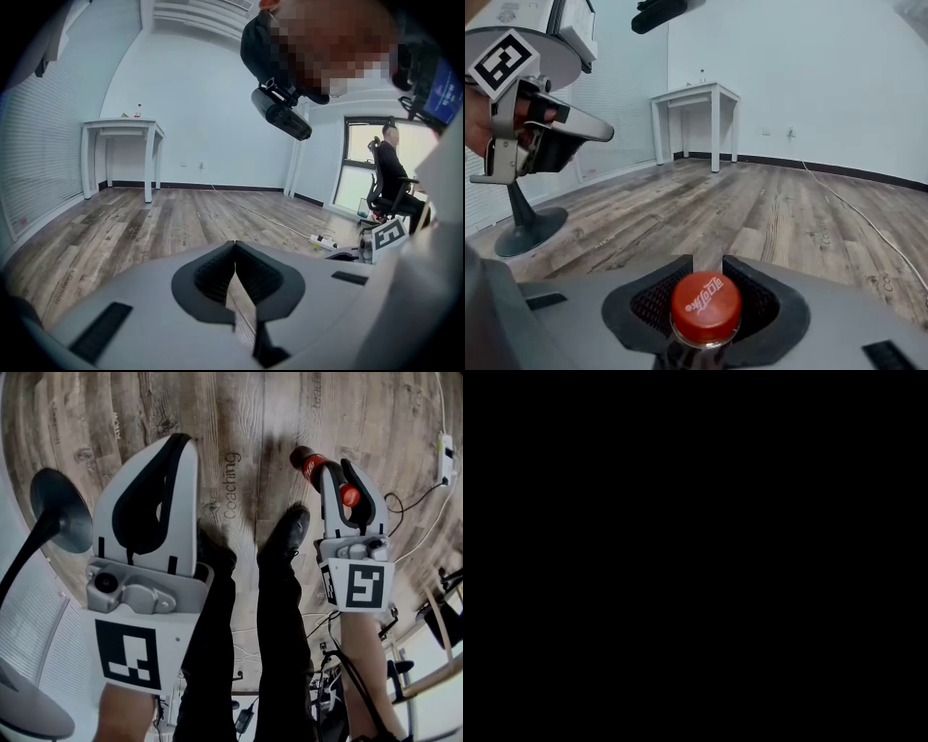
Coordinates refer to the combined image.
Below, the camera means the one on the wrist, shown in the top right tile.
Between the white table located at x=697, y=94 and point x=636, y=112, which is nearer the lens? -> the white table located at x=697, y=94
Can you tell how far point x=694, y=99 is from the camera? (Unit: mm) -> 1210 mm
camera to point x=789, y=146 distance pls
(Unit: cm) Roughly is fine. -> 133 cm
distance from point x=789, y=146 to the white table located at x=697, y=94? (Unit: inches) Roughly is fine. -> 42 in
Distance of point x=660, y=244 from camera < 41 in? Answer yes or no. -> yes
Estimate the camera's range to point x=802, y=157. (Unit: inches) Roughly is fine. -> 51 in
